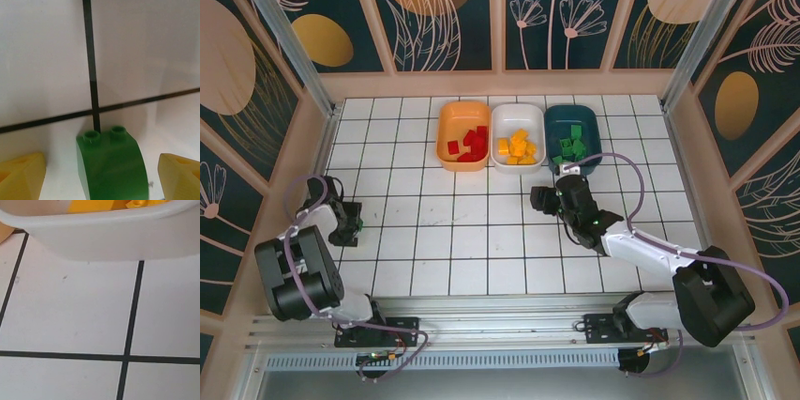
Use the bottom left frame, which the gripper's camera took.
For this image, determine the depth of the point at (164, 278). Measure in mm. I'd say 247 millimeters.
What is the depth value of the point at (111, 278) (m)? Estimated at 0.264 meters.
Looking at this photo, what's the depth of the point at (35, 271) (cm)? 29.4 centimeters, roughly.
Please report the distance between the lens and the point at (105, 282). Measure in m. Close to 0.265 meters.
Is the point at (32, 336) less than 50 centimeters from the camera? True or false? True.
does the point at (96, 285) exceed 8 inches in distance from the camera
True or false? True.
